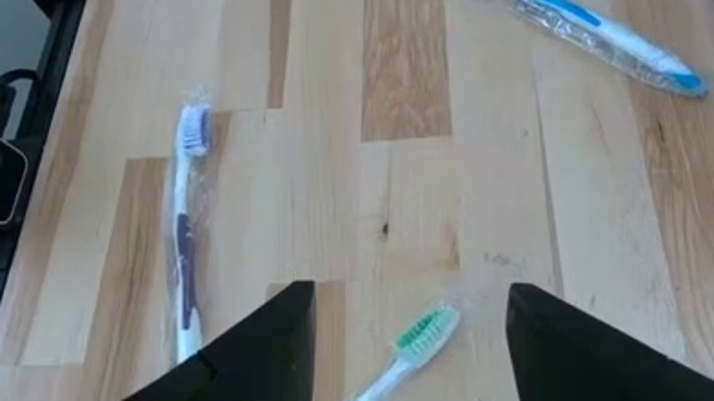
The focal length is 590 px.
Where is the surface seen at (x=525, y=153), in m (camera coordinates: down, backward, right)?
(-0.023, -0.284, 0.081)

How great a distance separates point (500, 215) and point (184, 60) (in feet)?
0.675

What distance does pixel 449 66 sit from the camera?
0.315 metres

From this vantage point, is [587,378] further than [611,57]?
No

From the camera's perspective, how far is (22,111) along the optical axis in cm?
35.2

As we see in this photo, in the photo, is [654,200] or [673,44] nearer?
[654,200]

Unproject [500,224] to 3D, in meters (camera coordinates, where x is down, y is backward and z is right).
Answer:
(0.011, -0.270, 0.066)

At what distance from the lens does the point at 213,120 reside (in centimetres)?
32.6

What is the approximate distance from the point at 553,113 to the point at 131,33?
0.257m

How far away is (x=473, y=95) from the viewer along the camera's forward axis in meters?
0.304

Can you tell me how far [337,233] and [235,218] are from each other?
0.054 meters

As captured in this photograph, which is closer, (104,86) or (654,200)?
(654,200)

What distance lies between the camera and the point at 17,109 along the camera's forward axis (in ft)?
1.153

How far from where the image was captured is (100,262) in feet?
0.977

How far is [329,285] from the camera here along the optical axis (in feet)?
0.892

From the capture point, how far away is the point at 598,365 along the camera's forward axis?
7.2 cm

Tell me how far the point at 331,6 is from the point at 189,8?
0.300ft
